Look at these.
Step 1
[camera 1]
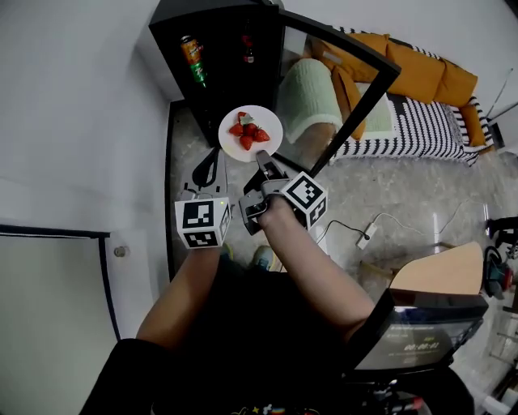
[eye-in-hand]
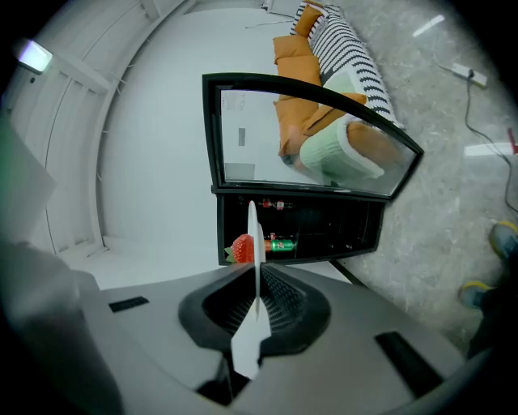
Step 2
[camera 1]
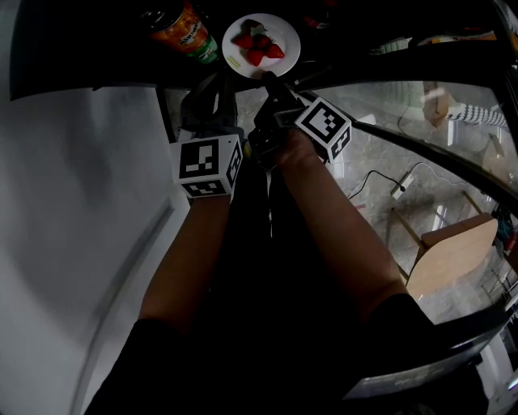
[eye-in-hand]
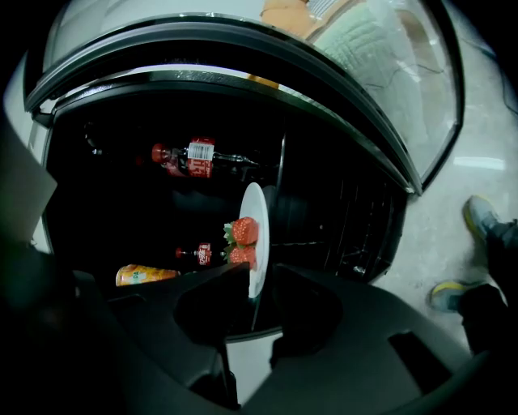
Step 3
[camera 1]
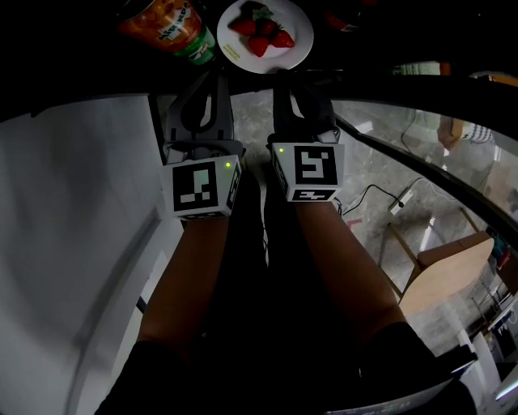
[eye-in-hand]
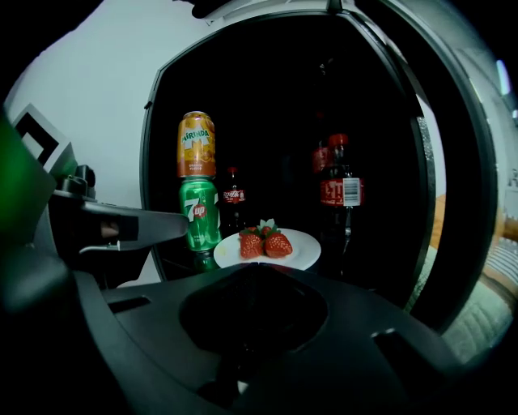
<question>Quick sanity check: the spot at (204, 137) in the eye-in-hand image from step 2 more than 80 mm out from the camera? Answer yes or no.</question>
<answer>yes</answer>
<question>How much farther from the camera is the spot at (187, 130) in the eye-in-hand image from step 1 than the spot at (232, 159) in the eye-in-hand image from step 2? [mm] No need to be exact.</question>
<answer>646 mm</answer>
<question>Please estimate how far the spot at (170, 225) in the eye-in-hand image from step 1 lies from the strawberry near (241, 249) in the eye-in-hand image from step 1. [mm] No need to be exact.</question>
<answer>about 1076 mm</answer>
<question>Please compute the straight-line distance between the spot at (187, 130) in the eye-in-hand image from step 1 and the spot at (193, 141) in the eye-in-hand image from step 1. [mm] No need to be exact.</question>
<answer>about 108 mm</answer>
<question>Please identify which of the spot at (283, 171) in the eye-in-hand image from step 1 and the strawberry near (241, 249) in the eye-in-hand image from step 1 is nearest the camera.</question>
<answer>the strawberry near (241, 249) in the eye-in-hand image from step 1</answer>
